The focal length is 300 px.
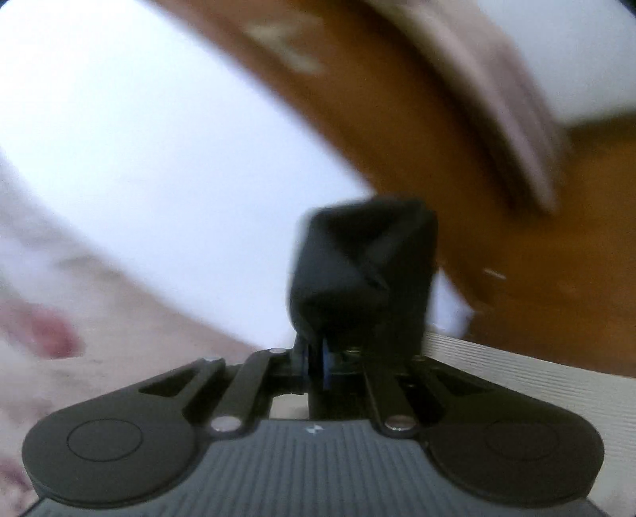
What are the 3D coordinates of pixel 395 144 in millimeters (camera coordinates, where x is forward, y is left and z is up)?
(660, -186, 322)

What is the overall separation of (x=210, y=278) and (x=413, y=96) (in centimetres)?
68.6

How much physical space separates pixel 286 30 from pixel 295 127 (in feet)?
0.849

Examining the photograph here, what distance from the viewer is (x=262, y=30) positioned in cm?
46.8

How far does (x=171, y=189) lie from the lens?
1.489 ft

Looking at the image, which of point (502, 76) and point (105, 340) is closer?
point (105, 340)

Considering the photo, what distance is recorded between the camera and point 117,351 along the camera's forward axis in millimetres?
414

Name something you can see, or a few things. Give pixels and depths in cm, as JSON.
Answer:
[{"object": "white wall", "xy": [158, 158], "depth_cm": 43.3}]

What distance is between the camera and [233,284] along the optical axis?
52.7 centimetres

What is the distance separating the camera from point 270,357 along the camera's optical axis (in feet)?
0.312

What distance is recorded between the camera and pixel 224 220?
50.4 centimetres

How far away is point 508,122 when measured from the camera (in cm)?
74.2

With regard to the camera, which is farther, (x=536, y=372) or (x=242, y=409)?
(x=536, y=372)

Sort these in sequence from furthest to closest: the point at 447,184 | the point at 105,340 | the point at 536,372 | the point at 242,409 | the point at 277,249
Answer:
the point at 447,184, the point at 277,249, the point at 105,340, the point at 536,372, the point at 242,409

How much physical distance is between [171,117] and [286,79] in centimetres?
25.0

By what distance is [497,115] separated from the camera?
0.739 m

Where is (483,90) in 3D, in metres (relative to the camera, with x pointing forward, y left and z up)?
(0.682, -0.509, 0.573)

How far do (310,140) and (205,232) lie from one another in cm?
27.7
